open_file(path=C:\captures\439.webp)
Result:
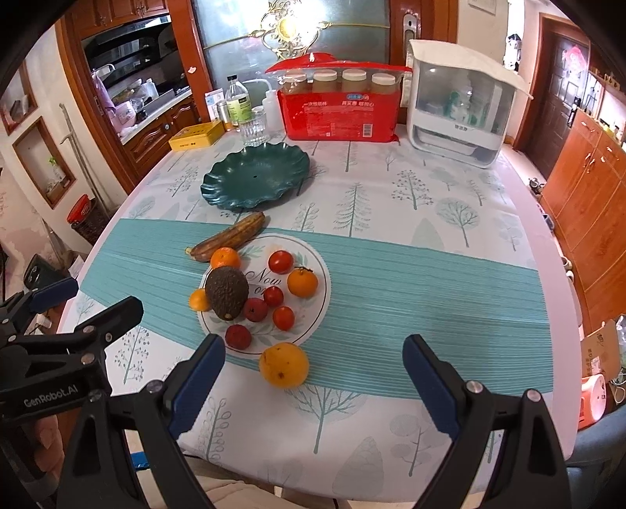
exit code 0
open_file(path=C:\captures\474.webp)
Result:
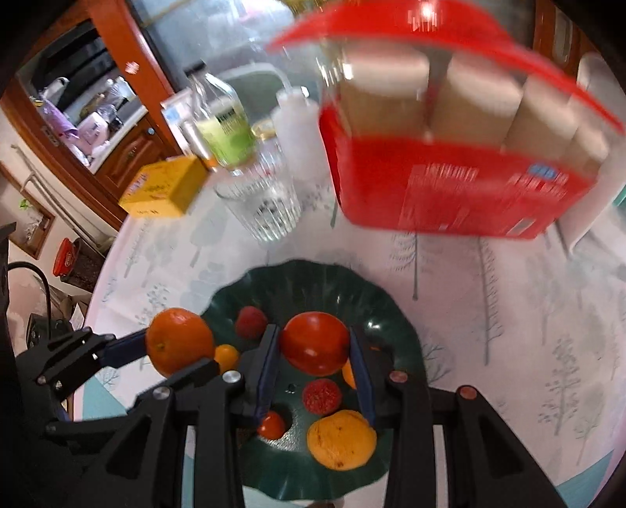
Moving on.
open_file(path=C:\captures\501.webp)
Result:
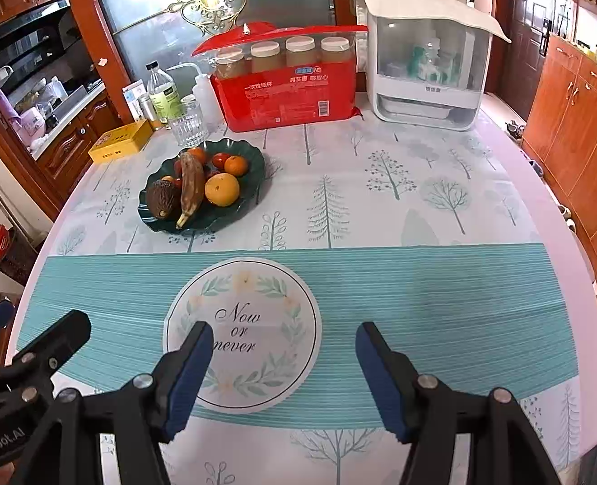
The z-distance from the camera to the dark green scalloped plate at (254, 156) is 47.9 cm.
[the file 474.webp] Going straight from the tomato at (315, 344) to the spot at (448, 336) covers 16.9 cm.
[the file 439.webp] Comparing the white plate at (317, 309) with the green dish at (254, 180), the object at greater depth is the green dish.
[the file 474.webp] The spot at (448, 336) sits 20.4 cm from the camera.
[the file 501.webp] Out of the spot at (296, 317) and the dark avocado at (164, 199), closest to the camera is the spot at (296, 317).
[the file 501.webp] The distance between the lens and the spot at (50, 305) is 35.6 cm.
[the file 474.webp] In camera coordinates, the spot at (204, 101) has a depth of 24.4 cm.
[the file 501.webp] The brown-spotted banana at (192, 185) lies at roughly 39.3 cm from the camera.
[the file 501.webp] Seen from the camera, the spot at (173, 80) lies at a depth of 61.6 cm.
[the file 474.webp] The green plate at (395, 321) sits 19.9 cm from the camera.
